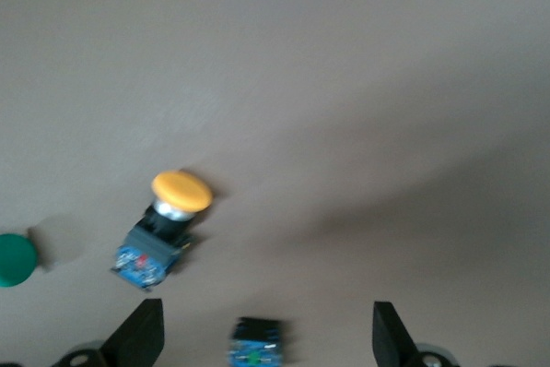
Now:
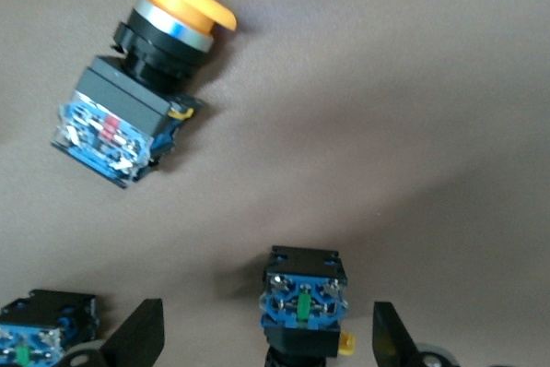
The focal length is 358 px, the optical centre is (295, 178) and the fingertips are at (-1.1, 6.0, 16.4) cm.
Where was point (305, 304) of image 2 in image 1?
[255, 357]
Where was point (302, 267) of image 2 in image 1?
[252, 335]
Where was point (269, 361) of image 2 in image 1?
out of view
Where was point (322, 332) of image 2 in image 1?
out of view
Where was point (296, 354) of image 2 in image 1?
out of view
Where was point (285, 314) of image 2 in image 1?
[243, 363]
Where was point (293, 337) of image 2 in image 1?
out of view
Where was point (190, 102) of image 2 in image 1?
[186, 240]
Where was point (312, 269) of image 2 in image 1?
[257, 336]
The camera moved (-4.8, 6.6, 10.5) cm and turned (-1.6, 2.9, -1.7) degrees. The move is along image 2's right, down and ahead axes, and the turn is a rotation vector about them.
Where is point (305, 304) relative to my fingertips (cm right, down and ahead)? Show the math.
Match in image 1: (255, 357)
Lens distortion: small
Corrected for the turn = (255, 357) rotated by (1.6, -2.9, 1.7) degrees = (232, 344)
Parallax in x = 232 − 305 = -73 px
Pixels from centre = 232 − 295 = -63 px
Depth = (focal length × move right − pixels from centre × move ahead) ÷ parallax = (358 × (-4.8) − (-63) × 10.5) ÷ (-73) = (-1718.4 − (-661.5)) ÷ (-73) = -1056.9 ÷ (-73) = 14.5 cm
Right of the camera = (x − centre x) × depth ÷ focal length = (305 − 295) × 14.5 ÷ 358 = 0.4 cm
Down from the camera = (y − centre y) × depth ÷ focal length = (304 − 178) × 14.5 ÷ 358 = 5.1 cm
Offset = (right, down, depth) − fingertips = (0.4, 5.1, 14.5) − (-1.1, 6.0, 16.4) = (1.5, -0.9, -1.9) cm
Between the fingers? maybe
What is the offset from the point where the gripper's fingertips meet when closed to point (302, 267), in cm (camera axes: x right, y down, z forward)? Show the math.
Match in image 1: (252, 335)
Lens distortion: small
Corrected for the turn = (252, 335) rotated by (1.6, -2.9, 1.7) degrees = (230, 323)
Parallax in x = 230 − 302 = -72 px
Pixels from centre = 230 − 295 = -65 px
Depth = (focal length × move right − pixels from centre × move ahead) ÷ parallax = (358 × (-4.8) − (-65) × 10.5) ÷ (-72) = (-1718.4 − (-682.5)) ÷ (-72) = -1035.9 ÷ (-72) = 14.4 cm
Right of the camera = (x − centre x) × depth ÷ focal length = (302 − 295) × 14.4 ÷ 358 = 0.3 cm
Down from the camera = (y − centre y) × depth ÷ focal length = (267 − 178) × 14.4 ÷ 358 = 3.6 cm
Offset = (right, down, depth) − fingertips = (0.3, 3.6, 14.4) − (-1.1, 6.0, 16.4) = (1.4, -2.4, -2.0) cm
Between the fingers? no
